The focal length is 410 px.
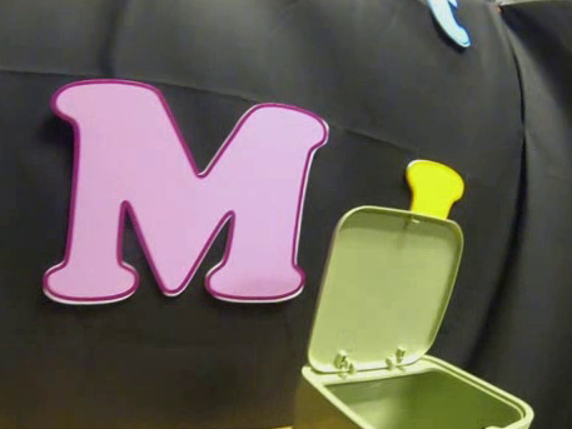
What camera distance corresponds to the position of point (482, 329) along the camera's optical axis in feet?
2.83

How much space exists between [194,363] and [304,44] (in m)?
0.55

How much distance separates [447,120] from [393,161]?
188 millimetres

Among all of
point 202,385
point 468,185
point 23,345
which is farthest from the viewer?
point 468,185

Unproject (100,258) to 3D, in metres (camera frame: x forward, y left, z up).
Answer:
(0.428, 0.214, -0.053)

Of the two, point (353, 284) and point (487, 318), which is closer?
point (353, 284)

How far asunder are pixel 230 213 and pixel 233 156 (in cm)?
8.2

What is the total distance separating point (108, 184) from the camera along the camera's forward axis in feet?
1.39

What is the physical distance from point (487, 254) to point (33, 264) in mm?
859

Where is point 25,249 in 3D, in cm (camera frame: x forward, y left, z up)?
(38.1, 29.0, -3.3)

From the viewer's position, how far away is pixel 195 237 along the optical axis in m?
0.49

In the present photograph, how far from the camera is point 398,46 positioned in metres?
0.64

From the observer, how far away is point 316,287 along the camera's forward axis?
1.928 feet

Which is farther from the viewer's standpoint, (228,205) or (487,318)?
(487,318)

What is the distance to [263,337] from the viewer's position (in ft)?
1.83

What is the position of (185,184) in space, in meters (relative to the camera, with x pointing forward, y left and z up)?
(0.473, 0.118, 0.043)

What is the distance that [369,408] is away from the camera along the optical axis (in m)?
0.44

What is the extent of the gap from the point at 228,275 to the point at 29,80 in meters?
0.37

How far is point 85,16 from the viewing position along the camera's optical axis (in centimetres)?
38.5

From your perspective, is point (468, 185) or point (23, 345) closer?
point (23, 345)

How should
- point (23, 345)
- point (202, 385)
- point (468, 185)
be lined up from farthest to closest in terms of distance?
point (468, 185), point (202, 385), point (23, 345)

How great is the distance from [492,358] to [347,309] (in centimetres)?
69.4

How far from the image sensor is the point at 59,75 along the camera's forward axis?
38.1 cm
